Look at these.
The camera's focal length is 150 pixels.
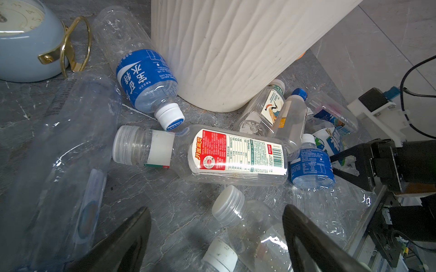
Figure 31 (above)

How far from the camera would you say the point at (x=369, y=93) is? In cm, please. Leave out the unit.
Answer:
25.7
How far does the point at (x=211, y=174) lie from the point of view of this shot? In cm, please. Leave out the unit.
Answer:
16.7
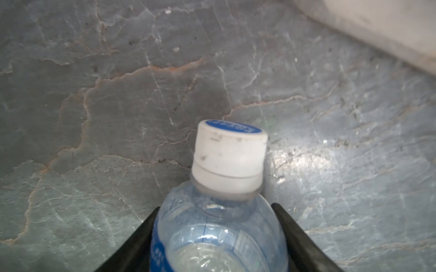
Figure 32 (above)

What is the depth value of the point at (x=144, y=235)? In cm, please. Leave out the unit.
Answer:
6.8
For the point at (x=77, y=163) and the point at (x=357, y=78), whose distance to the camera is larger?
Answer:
point at (x=77, y=163)
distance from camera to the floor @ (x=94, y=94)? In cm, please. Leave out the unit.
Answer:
9.9
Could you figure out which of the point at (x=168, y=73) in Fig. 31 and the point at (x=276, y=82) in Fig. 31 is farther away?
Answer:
point at (x=276, y=82) in Fig. 31
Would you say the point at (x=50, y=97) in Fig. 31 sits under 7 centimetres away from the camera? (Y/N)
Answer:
N
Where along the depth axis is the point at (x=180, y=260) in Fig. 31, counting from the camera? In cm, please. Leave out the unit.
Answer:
16.6
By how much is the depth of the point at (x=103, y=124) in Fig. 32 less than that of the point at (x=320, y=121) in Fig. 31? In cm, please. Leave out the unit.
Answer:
26.0
